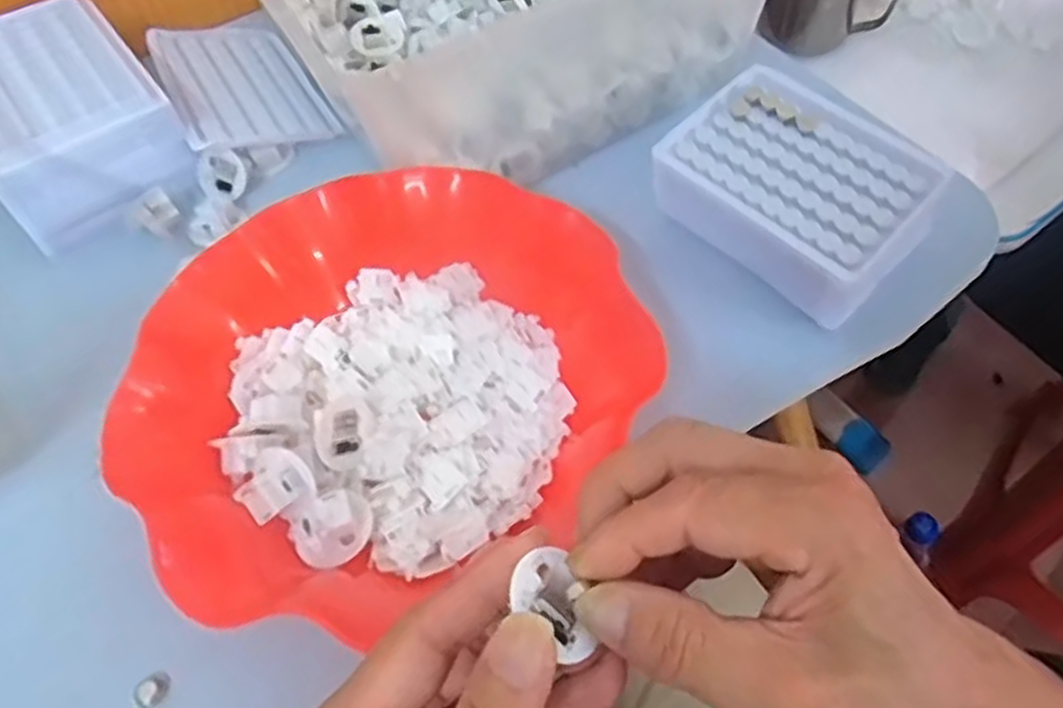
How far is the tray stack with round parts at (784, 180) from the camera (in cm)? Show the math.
Edges: (694, 110), (900, 262)
Physical size ≈ 14.3 cm
Size in pixels = √((900 − 694)² + (262 − 110)²) = 256 px
Focal length ≈ 830 px
Distance = focal length × physical size ÷ size in pixels = 830 × 14.3 ÷ 256 = 46.4 cm
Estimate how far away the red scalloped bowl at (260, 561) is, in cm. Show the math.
Edges: (122, 502), (612, 238)
Physical size ≈ 26.1 cm
Size in pixels = √((612 − 122)² + (502 − 238)²) = 557 px
Distance = focal length × physical size ÷ size in pixels = 830 × 26.1 ÷ 557 = 38.9 cm
